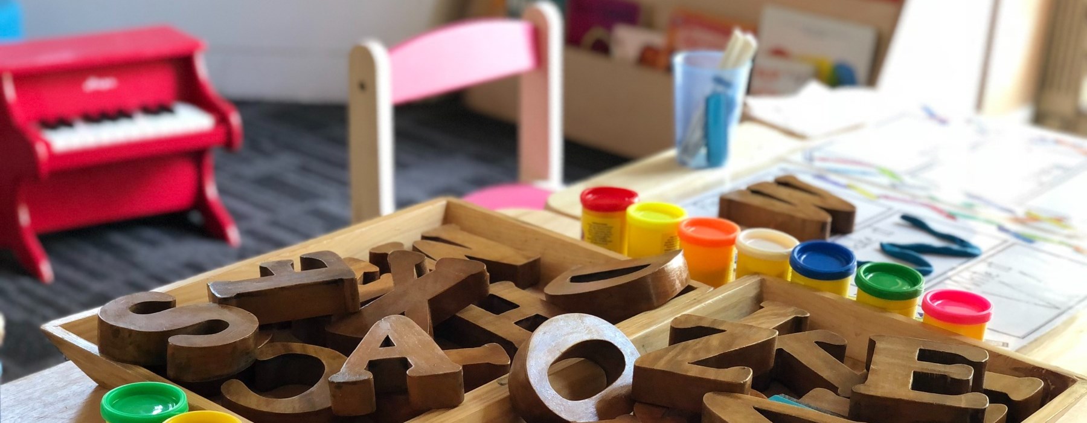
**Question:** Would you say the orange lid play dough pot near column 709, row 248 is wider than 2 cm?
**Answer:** Yes

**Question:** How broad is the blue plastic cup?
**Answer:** About 6.1 cm

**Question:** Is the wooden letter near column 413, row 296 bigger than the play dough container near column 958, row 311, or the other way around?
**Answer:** The wooden letter

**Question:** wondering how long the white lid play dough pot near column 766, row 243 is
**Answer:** About 4.7 cm

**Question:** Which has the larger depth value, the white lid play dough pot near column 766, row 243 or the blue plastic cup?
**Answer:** The blue plastic cup

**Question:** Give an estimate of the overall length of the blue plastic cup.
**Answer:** About 10.6 cm

